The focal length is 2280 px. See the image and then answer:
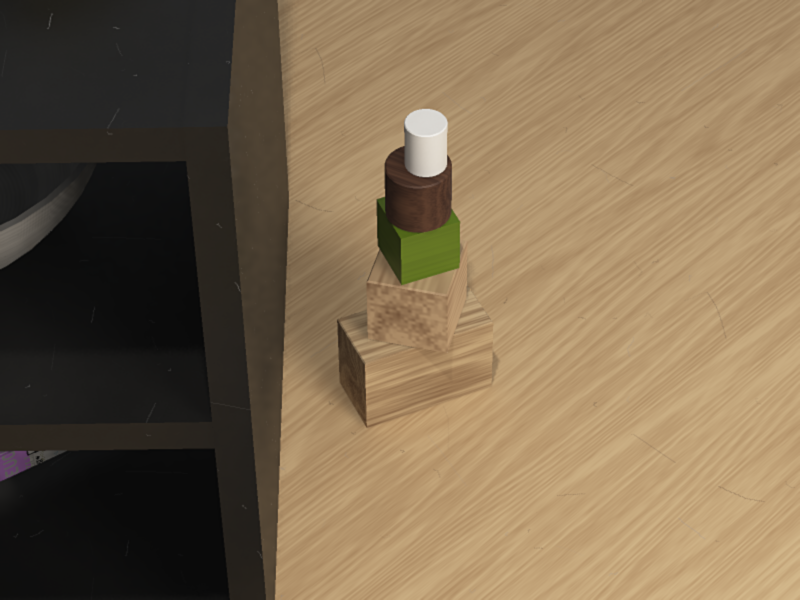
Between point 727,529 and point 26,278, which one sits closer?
point 26,278

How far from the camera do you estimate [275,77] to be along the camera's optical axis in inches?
41.43

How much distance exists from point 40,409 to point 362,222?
1.099ft

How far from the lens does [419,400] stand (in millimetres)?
1059

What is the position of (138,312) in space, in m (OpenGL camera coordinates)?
(-0.102, -0.005, -0.888)

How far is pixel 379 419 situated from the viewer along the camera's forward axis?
3.462ft

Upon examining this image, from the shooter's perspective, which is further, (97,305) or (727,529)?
(727,529)

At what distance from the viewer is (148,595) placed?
3.181ft

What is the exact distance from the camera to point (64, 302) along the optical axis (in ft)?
2.928

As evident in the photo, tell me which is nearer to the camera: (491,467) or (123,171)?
(123,171)

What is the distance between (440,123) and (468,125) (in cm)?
24.5

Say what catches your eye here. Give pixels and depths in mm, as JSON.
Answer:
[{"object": "cylinder", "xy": [425, 142], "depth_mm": 962}]

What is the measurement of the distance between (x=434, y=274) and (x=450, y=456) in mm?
89

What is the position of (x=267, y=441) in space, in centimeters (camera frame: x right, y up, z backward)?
(-5.5, -5.9, -94.6)

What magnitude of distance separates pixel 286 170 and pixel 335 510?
0.204 m

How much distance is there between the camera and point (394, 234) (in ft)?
3.268

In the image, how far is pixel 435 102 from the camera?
48.16 inches

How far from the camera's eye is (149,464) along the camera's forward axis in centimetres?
102.2
